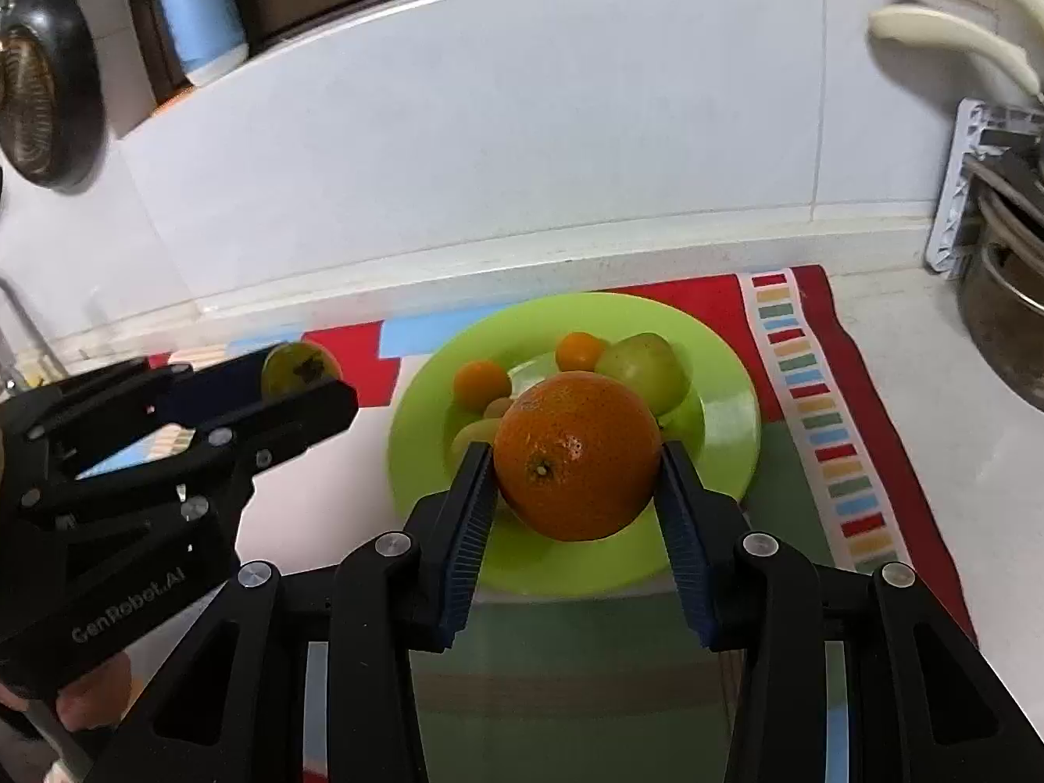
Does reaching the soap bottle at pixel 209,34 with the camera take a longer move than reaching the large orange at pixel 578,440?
yes

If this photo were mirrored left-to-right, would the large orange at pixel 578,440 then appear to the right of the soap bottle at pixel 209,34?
no

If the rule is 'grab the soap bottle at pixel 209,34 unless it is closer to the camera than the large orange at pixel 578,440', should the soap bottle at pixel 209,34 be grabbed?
yes

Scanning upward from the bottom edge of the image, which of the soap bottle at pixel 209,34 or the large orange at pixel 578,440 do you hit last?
the soap bottle

